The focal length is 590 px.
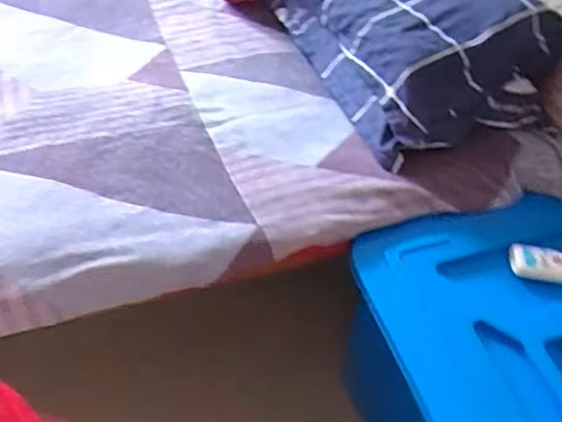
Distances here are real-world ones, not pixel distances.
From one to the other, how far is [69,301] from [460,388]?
1.985ft

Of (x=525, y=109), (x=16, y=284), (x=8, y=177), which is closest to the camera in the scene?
(x=16, y=284)

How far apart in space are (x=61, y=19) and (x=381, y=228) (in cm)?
88.6

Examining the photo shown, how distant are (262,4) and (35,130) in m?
0.65

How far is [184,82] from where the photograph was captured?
1.21m

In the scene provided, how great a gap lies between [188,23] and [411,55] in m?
0.56

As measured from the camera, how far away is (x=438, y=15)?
1.08 meters

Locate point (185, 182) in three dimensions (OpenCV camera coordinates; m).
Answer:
(-0.169, -0.051, 1.044)

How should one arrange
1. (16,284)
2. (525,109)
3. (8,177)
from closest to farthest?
(16,284) → (8,177) → (525,109)

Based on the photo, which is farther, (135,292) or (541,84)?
(541,84)

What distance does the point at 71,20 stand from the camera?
1330 millimetres

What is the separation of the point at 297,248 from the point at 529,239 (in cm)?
40.5

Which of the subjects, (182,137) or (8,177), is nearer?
(8,177)

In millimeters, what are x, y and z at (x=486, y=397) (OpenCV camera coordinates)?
(306, 278, 903)

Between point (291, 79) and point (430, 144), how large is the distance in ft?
1.18

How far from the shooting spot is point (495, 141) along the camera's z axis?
3.575 feet

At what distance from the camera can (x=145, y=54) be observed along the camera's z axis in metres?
1.35

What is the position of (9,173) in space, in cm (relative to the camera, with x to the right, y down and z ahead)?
(-47.3, -6.7, 102.0)

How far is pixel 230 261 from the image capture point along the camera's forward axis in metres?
0.95

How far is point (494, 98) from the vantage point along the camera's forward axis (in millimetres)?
1086

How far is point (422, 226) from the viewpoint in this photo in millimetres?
1027

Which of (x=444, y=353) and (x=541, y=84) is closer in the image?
(x=444, y=353)

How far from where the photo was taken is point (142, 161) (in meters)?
1.07
